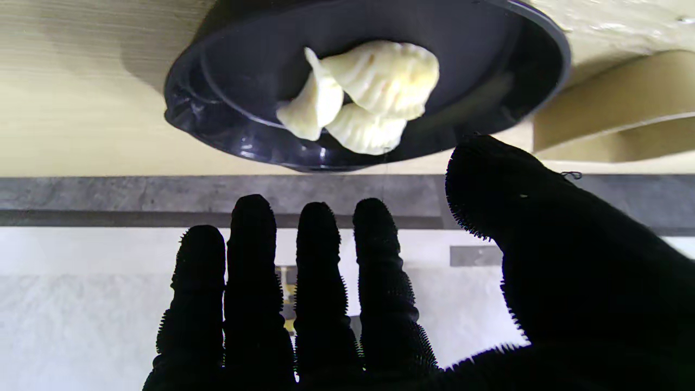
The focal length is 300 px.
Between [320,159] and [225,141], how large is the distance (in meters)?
0.090

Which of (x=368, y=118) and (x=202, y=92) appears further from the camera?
(x=368, y=118)

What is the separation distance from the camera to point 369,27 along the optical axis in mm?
152

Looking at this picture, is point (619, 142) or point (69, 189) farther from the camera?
point (69, 189)

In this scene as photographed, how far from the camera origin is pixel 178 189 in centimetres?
43.0

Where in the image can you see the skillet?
(244,146)

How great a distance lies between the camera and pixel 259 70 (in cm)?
18.3

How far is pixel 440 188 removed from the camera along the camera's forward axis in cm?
51.9

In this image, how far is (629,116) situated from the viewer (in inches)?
7.43

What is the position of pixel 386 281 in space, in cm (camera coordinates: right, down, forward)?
(1.9, 3.3, 11.6)

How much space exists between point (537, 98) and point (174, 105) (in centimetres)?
20.4

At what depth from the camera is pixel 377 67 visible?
16.1cm

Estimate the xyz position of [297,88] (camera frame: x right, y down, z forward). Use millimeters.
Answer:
(-27, -75, 205)

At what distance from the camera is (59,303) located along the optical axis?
0.377 meters

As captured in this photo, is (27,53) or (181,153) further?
(181,153)

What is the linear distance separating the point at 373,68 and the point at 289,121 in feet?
0.264

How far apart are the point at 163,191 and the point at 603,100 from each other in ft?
1.607

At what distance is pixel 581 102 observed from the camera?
8.63 inches
